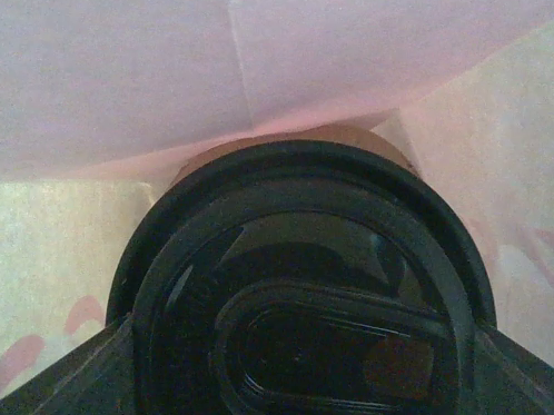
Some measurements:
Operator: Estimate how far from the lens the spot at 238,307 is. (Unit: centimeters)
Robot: 8.5 centimeters
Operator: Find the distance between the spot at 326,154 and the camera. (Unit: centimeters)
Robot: 9.1 centimeters
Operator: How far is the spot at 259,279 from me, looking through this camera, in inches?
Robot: 3.4 inches
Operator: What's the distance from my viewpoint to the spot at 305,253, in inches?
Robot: 3.4 inches
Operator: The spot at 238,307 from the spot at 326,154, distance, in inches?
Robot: 1.4 inches
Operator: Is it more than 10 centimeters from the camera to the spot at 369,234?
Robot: No
